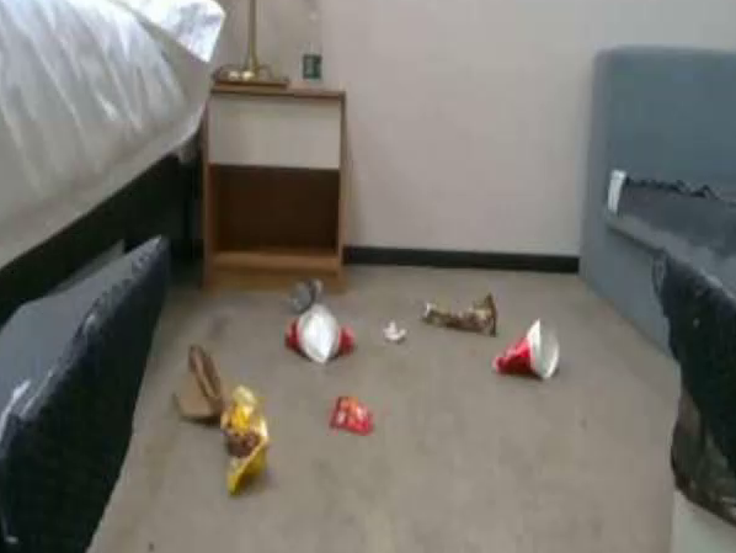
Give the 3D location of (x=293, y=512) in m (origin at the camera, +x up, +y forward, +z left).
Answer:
(-0.236, 0.802, 0.099)

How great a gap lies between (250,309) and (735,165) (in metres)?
1.42

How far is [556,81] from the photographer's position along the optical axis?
1.87m

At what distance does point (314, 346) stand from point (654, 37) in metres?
1.34

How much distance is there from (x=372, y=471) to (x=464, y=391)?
12.93 inches

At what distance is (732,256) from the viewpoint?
1159mm

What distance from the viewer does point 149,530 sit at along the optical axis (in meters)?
0.74

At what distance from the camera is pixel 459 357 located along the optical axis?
132.5cm

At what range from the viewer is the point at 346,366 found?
123.7cm

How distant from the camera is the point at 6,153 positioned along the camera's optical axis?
64.6 cm

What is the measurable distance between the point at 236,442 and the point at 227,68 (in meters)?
1.04

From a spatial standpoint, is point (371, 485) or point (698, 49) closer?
point (371, 485)

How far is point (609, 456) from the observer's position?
100.7 cm

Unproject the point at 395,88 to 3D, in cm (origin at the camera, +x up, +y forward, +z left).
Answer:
(43.1, 183.8, -8.5)

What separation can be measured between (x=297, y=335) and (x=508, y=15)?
3.452 feet

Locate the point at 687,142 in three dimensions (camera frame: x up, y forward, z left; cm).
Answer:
(29.1, 176.8, -92.3)

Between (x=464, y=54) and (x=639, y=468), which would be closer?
(x=639, y=468)

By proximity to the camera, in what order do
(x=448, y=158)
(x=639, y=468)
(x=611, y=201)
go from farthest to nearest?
(x=448, y=158), (x=611, y=201), (x=639, y=468)

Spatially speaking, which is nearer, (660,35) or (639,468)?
(639,468)

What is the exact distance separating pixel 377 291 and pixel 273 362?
20.94 inches

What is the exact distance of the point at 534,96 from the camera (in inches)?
73.81

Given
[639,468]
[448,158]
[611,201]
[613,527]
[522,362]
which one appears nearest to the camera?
[613,527]

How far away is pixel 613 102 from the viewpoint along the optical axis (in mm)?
1761
